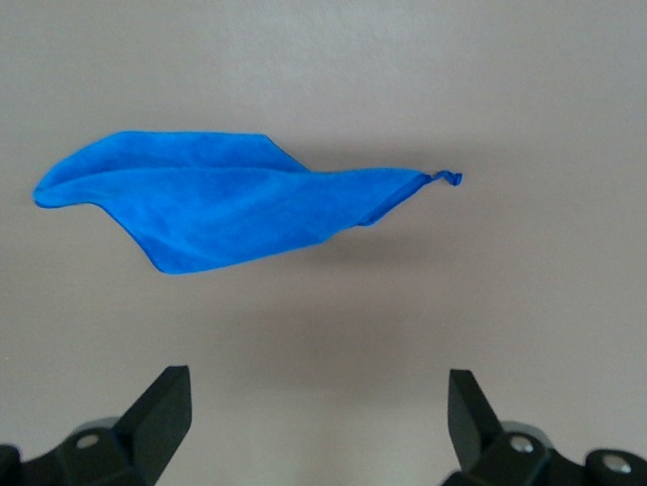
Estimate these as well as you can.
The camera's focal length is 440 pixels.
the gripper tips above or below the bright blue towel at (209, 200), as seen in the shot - below
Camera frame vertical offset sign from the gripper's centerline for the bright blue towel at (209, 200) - up
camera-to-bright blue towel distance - 46 cm
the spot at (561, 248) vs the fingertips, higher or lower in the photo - higher
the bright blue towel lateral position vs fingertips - 14 cm left
